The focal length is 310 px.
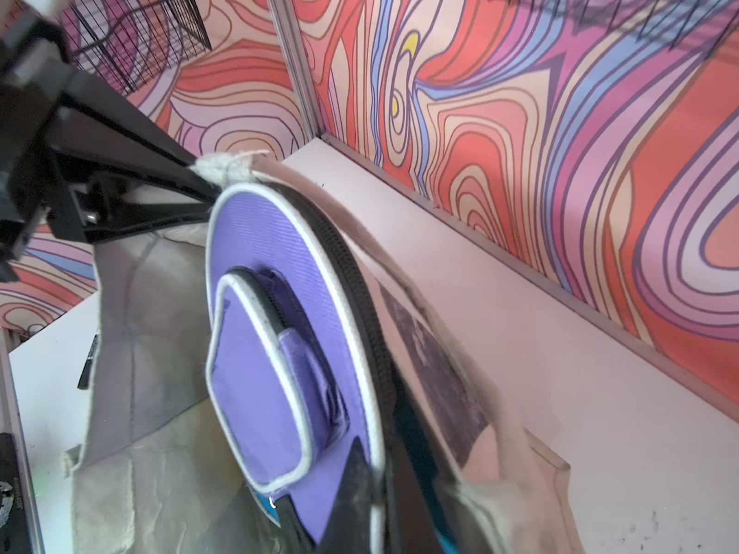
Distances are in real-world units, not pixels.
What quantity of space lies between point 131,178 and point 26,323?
2.251ft

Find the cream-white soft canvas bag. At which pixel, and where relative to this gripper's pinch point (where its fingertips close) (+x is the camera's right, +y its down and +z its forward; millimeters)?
(147, 335), offset (-150, -14, 114)

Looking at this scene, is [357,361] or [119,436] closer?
[357,361]

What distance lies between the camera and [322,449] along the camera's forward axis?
0.134 metres

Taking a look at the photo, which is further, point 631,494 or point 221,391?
point 631,494

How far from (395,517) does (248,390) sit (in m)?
0.131

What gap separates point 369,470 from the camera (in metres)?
0.077

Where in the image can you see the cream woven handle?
(223, 165)

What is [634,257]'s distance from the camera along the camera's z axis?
0.393 metres

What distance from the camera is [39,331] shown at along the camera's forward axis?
61.0 centimetres

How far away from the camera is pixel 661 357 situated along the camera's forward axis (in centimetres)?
42.4

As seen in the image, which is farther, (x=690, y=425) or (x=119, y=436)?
(x=690, y=425)

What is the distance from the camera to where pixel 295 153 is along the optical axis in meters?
0.723

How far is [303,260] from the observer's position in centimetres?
10.8

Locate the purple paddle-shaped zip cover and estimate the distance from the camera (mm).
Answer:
[281,335], 127 mm

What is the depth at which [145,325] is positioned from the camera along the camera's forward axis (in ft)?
0.682

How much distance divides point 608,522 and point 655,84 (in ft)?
1.363

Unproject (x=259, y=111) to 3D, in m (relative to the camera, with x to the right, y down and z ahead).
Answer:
(-0.240, -0.336, 0.680)

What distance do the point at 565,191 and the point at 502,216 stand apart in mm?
111

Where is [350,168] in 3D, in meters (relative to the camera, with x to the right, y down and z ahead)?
(-0.042, -0.222, 0.679)
